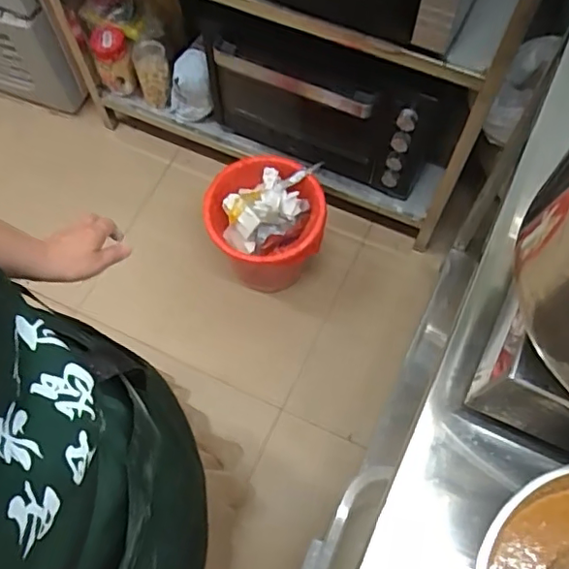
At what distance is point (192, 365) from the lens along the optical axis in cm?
146.2

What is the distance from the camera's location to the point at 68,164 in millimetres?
1861

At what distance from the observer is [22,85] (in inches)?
68.24

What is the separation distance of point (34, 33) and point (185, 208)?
0.563m

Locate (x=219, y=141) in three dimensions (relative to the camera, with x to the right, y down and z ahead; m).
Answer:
(-0.178, -0.383, 1.581)

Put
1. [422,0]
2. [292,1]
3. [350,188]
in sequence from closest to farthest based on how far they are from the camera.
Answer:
1. [422,0]
2. [292,1]
3. [350,188]

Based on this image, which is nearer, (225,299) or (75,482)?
(75,482)

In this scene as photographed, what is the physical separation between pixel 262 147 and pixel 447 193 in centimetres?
50.6

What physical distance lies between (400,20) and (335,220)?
65.5 centimetres

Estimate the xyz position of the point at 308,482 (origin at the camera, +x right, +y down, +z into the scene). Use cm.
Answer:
(5.7, 47.5, 132.8)

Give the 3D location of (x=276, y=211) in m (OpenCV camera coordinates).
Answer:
(-0.019, -0.164, 1.338)

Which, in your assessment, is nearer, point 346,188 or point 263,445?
point 263,445

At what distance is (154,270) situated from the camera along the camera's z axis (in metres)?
1.628

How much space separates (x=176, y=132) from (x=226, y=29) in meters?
0.457

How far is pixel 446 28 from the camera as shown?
0.970 m

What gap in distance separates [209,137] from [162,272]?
394mm

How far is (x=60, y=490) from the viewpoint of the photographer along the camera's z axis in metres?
0.324

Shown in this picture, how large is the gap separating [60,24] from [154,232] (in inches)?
22.51

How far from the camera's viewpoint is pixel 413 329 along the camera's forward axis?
1.362 metres

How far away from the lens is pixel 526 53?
123.6 cm

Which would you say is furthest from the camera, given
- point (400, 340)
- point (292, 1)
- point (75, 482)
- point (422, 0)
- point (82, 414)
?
point (400, 340)

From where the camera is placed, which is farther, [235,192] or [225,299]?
[225,299]

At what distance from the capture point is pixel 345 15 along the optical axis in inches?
41.38
